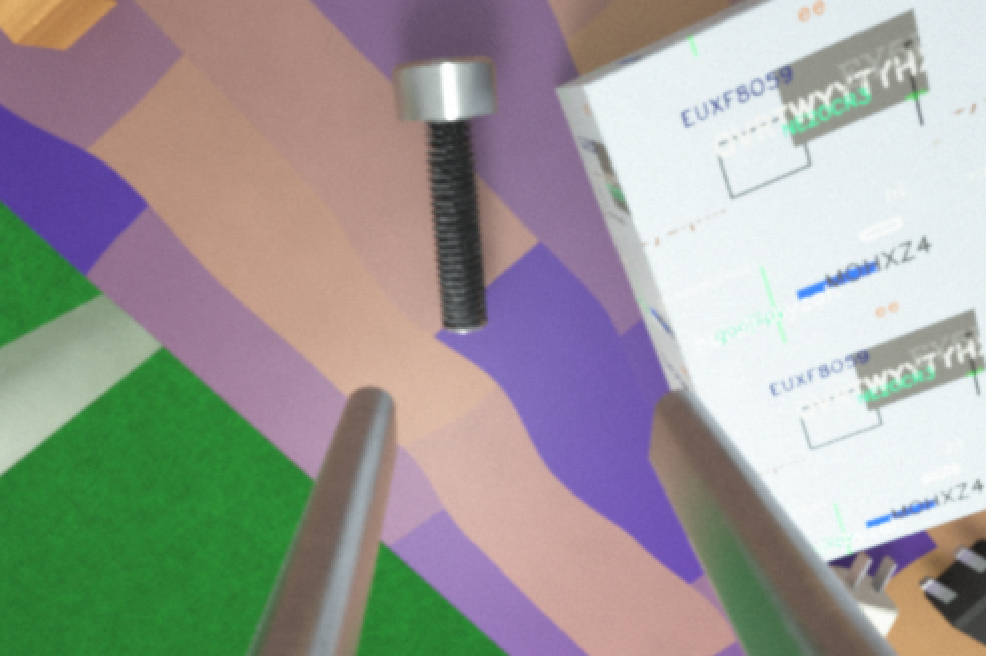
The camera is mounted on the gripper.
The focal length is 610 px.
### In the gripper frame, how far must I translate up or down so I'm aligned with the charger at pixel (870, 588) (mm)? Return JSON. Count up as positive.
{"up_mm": -174}

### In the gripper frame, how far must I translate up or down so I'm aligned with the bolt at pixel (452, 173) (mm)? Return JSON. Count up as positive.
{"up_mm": 27}

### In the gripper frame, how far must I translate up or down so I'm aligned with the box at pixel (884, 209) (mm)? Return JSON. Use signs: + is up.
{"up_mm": 21}

